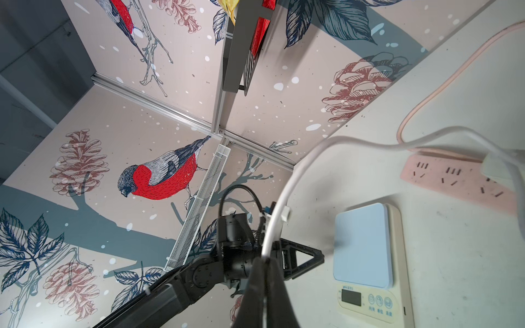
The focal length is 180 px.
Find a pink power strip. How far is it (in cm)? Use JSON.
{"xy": [454, 178], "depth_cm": 23.8}
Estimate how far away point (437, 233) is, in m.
0.260
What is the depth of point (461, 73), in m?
0.306
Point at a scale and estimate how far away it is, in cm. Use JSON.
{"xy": [370, 274], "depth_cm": 29.7}
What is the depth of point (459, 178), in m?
0.233
